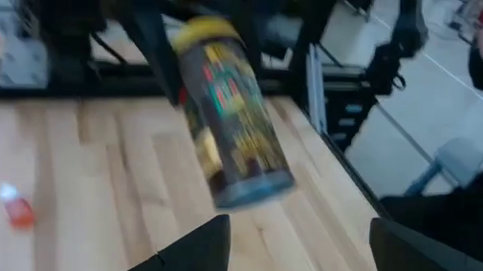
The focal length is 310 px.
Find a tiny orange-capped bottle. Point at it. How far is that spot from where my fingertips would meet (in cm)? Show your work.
Where the fingertips would meet: pixel (302, 228), depth ≈ 11.0 cm
Tiny orange-capped bottle: pixel (18, 208), depth ≈ 28.9 cm
Ahead = object depth - fingertip depth = 28.9 - 11.0 = 17.9 cm
Right of the fingertips ≈ -25.0 cm
Down from the fingertips ≈ 1.3 cm
Distance = √(ahead² + right² + down²) = √(17.9² + (-25.0)² + 1.3²) = 30.8 cm
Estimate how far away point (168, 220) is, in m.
0.343
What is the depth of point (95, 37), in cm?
41.3
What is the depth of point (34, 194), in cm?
31.9
